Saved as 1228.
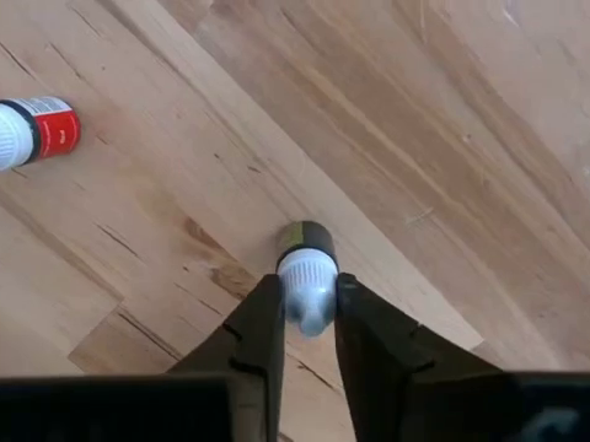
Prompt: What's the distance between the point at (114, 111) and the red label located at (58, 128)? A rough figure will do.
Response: 18 millimetres

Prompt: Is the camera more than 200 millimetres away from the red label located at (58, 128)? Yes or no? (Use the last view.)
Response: no

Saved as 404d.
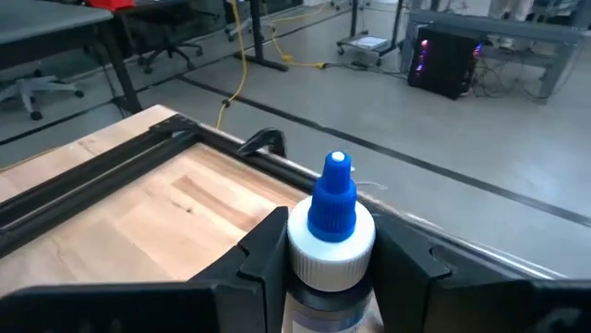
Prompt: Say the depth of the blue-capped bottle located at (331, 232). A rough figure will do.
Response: 82 millimetres

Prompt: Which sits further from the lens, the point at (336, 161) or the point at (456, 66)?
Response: the point at (456, 66)

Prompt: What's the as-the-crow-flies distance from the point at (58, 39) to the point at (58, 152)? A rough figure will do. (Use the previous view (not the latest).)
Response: 35 millimetres

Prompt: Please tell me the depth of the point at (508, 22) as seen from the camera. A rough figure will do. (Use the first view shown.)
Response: 110 millimetres

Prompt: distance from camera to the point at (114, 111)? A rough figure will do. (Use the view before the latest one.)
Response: 125 millimetres

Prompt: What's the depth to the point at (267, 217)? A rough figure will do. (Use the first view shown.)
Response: 134 millimetres

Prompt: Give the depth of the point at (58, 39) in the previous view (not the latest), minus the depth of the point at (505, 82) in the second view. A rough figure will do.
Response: -2684 millimetres

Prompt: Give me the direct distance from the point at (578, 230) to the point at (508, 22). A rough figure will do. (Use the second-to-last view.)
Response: 66 millimetres

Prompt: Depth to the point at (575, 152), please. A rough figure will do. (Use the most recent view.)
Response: 1952 millimetres

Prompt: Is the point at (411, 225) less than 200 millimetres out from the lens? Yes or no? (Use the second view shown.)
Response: no

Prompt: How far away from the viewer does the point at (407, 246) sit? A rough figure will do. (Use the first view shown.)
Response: 133 millimetres

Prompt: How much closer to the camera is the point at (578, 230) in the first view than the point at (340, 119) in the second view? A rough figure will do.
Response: 2189 millimetres

